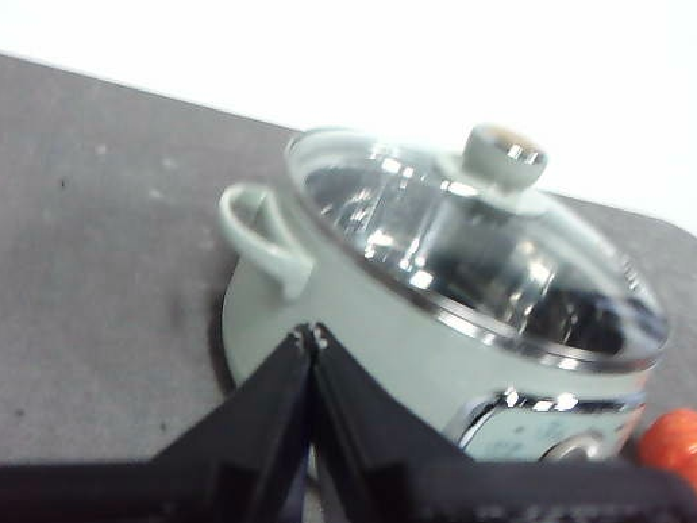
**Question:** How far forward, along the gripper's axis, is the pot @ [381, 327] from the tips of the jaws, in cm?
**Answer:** That'd be 12.9 cm.

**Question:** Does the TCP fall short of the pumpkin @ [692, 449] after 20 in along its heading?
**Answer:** no

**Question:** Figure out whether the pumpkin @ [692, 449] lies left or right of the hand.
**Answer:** The pumpkin @ [692, 449]? right.

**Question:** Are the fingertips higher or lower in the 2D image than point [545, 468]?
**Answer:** In the 2D image, the fingertips appear higher than point [545, 468].

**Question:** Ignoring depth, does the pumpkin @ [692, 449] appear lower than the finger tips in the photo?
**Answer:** Yes.

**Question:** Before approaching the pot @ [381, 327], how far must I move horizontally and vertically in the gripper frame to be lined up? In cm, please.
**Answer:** The sideways and vertical offset from the gripper's axis to the pot @ [381, 327] is 3.3 cm to the right and 7.2 cm down.

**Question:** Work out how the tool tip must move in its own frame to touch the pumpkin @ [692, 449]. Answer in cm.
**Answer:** Move 25.8 cm to the right, 21.8 cm down and 21.9 cm forward.

